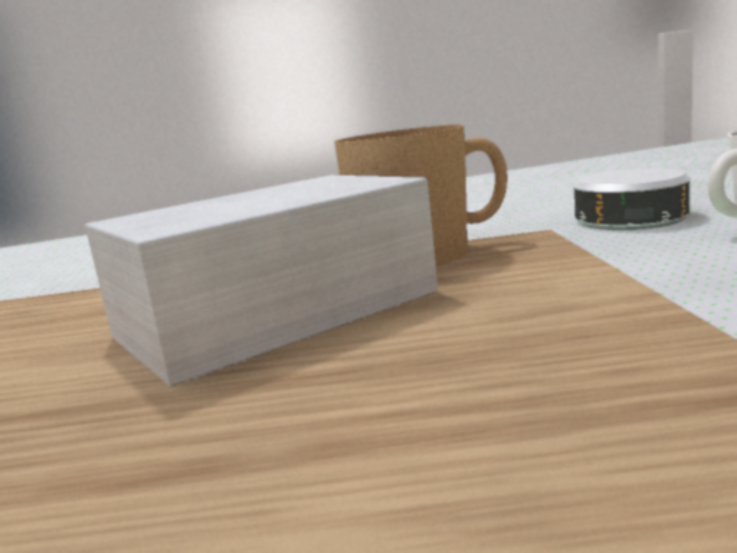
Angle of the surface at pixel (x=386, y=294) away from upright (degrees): 0
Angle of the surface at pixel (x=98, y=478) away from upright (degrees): 90
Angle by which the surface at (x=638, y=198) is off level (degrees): 89
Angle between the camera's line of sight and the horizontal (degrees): 15
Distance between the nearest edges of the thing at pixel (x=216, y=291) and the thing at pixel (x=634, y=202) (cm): 17.3
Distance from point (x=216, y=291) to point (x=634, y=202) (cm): 31.9
